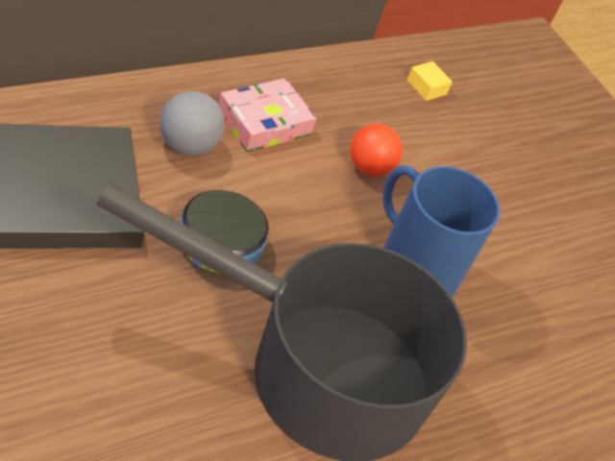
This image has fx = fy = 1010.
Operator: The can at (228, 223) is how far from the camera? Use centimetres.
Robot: about 96.5 cm
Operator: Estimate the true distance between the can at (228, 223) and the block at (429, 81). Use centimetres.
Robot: about 37.3 cm
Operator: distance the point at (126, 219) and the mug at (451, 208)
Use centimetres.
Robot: about 34.7 cm
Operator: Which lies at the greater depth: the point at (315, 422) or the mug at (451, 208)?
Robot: the mug at (451, 208)
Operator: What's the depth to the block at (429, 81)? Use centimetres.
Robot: about 121.0 cm
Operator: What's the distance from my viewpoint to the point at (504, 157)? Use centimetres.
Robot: about 118.4 cm
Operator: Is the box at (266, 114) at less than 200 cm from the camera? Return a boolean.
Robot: true
